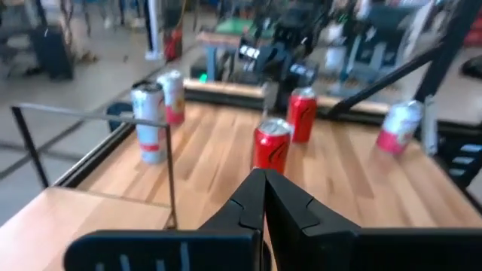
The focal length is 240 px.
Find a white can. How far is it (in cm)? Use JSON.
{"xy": [169, 80], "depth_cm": 57.6}
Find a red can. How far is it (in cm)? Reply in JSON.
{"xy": [302, 108], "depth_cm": 53.8}
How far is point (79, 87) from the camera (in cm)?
292.6
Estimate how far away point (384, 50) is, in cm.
211.8
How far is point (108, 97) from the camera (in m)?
2.758
